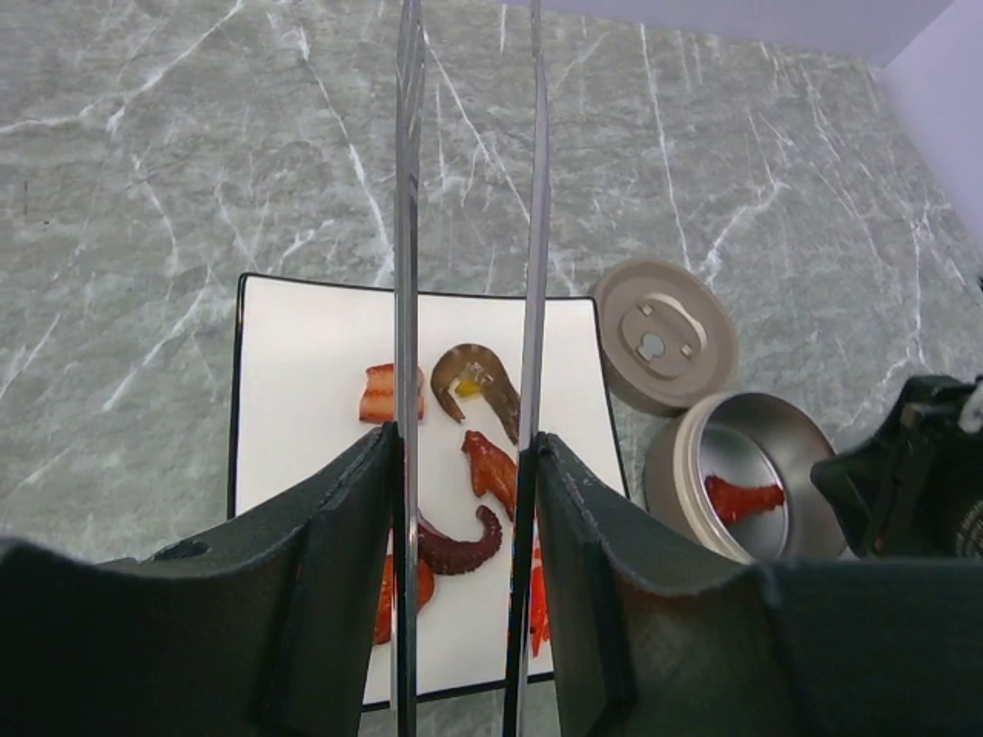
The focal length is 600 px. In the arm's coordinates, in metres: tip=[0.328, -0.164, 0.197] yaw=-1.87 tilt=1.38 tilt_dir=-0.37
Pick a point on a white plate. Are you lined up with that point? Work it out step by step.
White plate: at (309, 353)
Going straight down, the gripper lands at: (356, 566)
Offset right in the picture ≈ -0.040 m
Offset up in the picture ≈ 0.103 m
Picture right, in the arm's axes = (cos(yaw), sin(yaw)) = (cos(-1.87), sin(-1.87)) = (-0.295, -0.956)
Picture up, in the arm's axes = (-sin(yaw), cos(yaw)) = (0.956, -0.295)
Move = offset right * picture right + offset up * picture up = -0.040 * (-0.295, -0.956) + 0.103 * (0.956, -0.295) = (0.110, 0.008) m
Goal = tip + move = (0.328, -0.164) + (0.110, 0.008) = (0.438, -0.156) m
Distance to move = sqrt(0.110^2 + 0.008^2) = 0.110 m
Lined up (within 0.02 m)? 0.110 >= 0.02, so no
